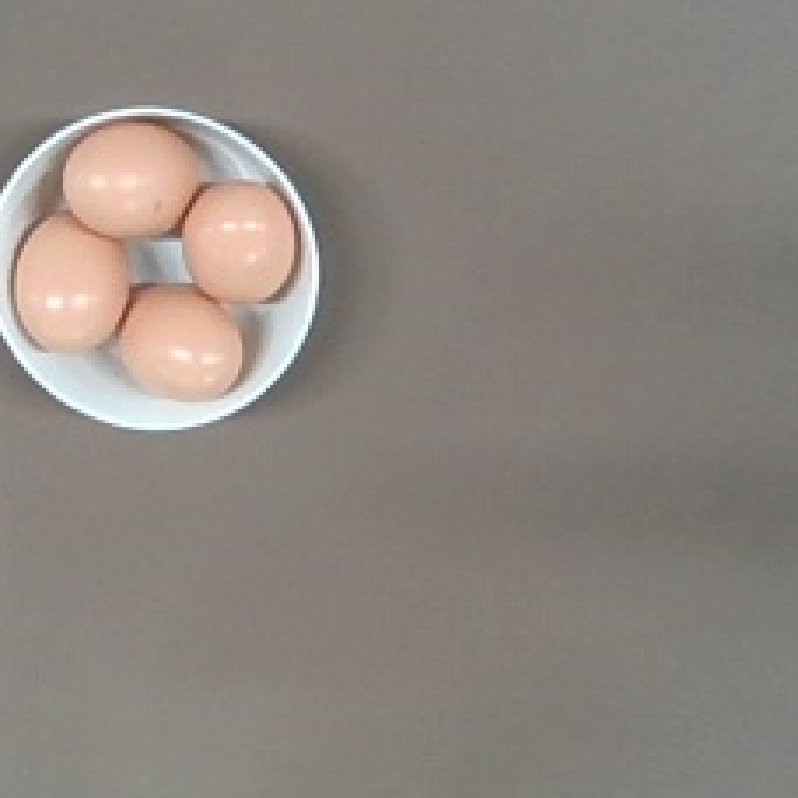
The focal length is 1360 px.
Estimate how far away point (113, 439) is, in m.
0.559
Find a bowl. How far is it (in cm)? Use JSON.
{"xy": [92, 383], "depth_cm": 50.8}
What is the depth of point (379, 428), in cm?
55.6
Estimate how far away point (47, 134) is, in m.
0.517
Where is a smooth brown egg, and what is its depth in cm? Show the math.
Location: (68, 278)
Edges: (71, 218), (71, 351)
Apparent size = 351 − 218 = 133 px
Physical size ≈ 4.8 cm
Depth = focal length × physical size ÷ apparent size = 1360 × 4.8 ÷ 133 = 49.1 cm
